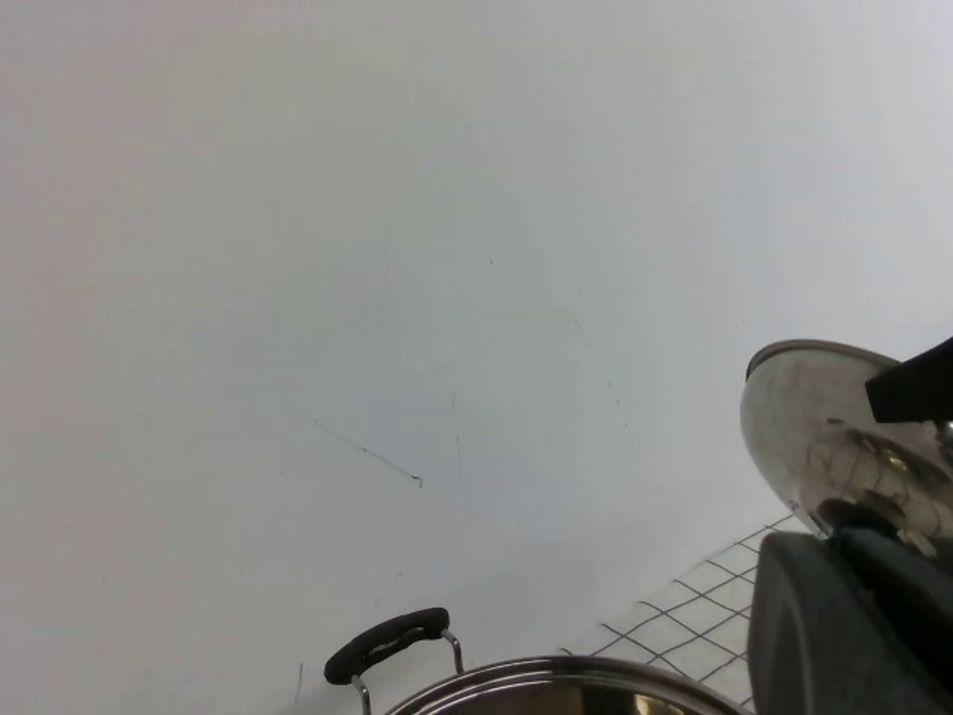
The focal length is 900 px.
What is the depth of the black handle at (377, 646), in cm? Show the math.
Actual size ≈ 8.2 cm
Endpoints: (325, 673), (447, 612)
Apparent size = √((447 - 325)² + (673 - 612)²) = 136 px
Distance = focal length · actual size / apparent size = 900 · 8.2 / 136 = 54.3 cm
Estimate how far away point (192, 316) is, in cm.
53.1
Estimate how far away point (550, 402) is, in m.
0.696
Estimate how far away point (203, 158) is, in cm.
50.4
